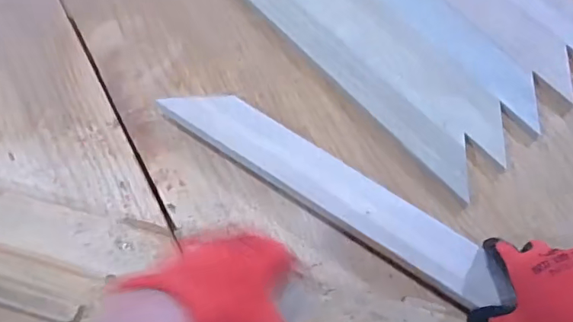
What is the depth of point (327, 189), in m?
0.493
